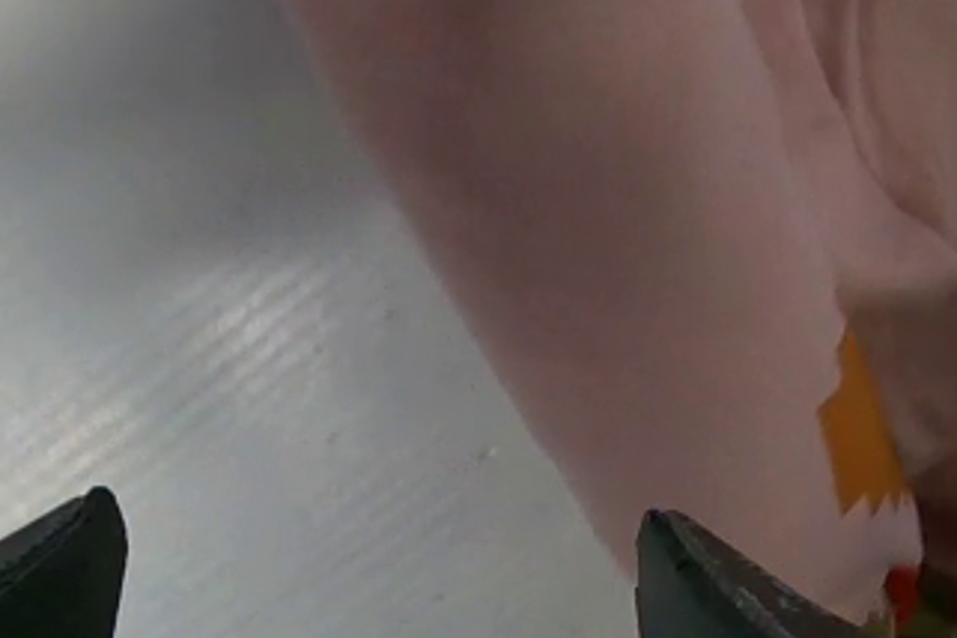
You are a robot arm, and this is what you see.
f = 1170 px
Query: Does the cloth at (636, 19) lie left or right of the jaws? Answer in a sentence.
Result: To reach the cloth at (636, 19), the hand has to go right.
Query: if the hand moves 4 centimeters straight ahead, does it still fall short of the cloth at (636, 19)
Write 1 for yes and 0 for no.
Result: 1
